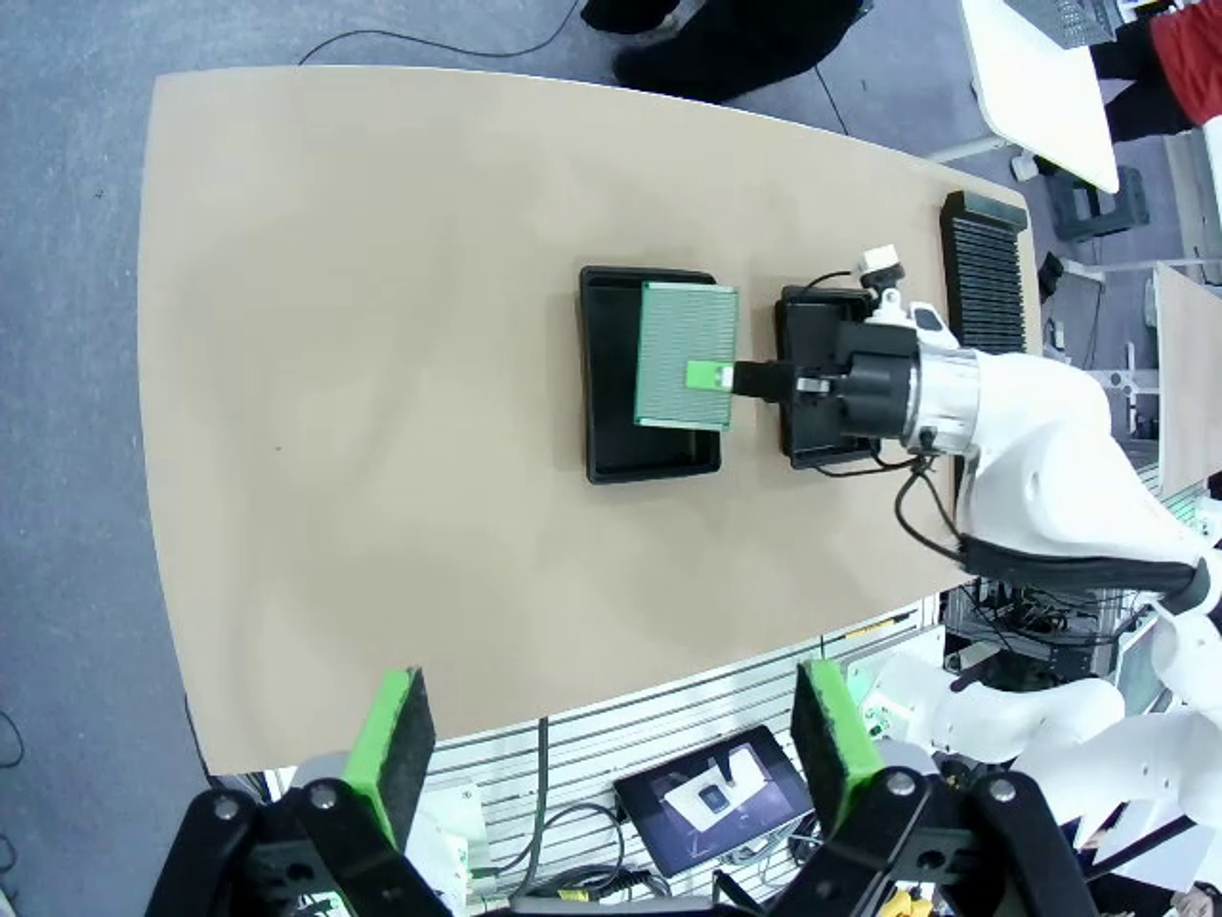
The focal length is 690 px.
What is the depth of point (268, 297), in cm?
48.1
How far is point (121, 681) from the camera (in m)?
1.14
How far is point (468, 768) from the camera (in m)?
0.73
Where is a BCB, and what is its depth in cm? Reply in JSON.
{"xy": [684, 354], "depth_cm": 55.2}
